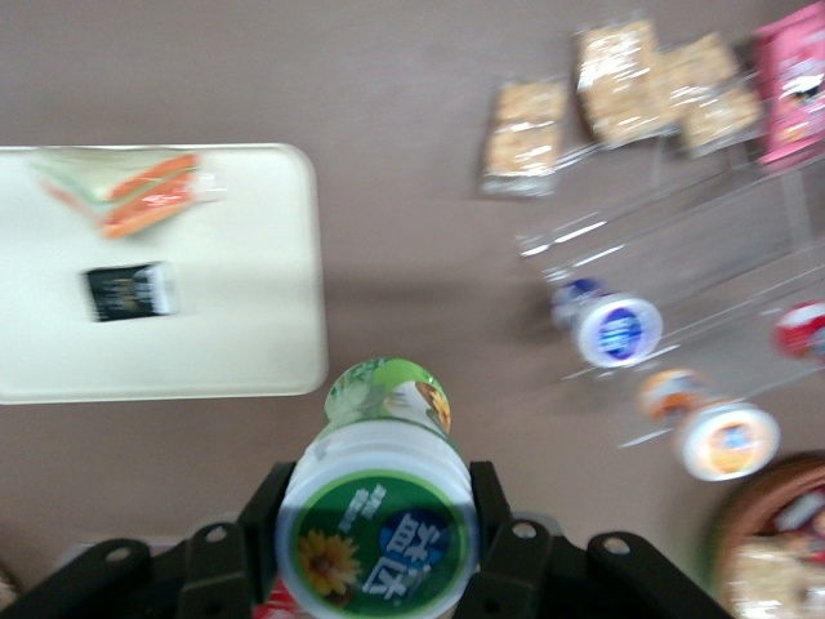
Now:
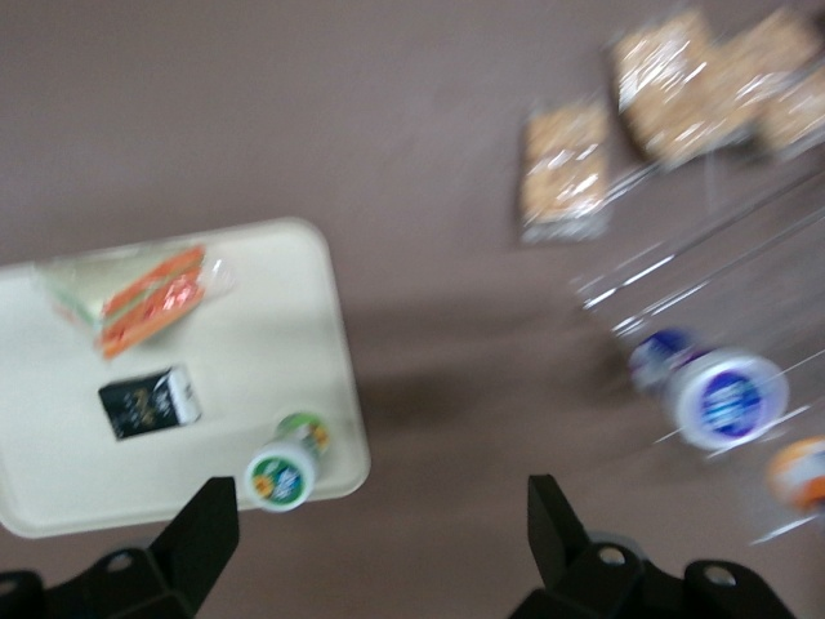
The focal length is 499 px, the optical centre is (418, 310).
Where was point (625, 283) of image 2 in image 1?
[559, 240]
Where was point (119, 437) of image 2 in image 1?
[101, 319]
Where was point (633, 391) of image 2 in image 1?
[552, 327]
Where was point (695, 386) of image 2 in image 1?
[596, 315]
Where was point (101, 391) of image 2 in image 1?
[89, 273]
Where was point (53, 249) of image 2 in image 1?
[51, 135]
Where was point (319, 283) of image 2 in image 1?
[300, 203]
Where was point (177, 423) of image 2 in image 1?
[154, 313]
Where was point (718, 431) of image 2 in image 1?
[608, 353]
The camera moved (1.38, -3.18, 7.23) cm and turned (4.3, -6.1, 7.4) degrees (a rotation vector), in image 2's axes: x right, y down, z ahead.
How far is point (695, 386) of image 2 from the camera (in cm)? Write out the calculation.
In image 1: (596, 315)
Lens distortion: small
Corrected for the turn = (596, 315) rotated by (-4.3, 6.1, -7.4) degrees = (660, 326)
Shift in y = 326 - 386 = -60 px
Pixels from centre = 326 - 310 = 16 px
Depth = (focal length * move down - pixels from centre * move ahead) / shift = (499 * (-3.18) - 16 * 7.23) / (-60) = (-1586.82 - 115.68) / (-60) = -1702.5 / (-60) = 28.4 cm
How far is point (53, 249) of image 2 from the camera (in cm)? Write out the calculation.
In image 1: (51, 135)
Lens distortion: small
Corrected for the turn = (51, 135) rotated by (-4.3, 6.1, -7.4) degrees = (118, 227)
Shift in x = 118 - 53 = 65 px
Pixels from centre = 118 - 418 = -300 px
Depth = (focal length * move right - pixels from centre * move ahead) / shift = (499 * 1.38 - (-300) * 7.23) / 65 = (688.62 - (-2169)) / 65 = 2857.62 / 65 = 44.0 cm
